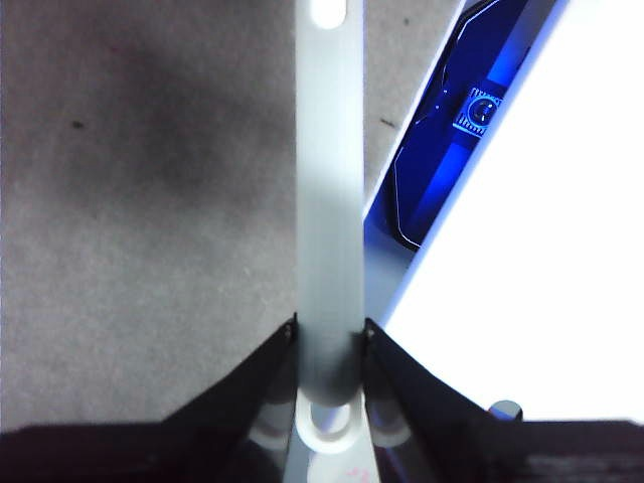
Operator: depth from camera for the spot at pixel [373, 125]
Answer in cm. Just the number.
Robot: 23.1
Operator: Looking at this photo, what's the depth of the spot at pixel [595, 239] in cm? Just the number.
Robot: 23.5
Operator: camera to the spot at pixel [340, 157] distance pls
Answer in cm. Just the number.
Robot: 11.3
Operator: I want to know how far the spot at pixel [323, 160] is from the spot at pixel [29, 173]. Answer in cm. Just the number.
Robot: 20.8
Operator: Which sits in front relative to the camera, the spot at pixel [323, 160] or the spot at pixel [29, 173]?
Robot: spot at pixel [323, 160]
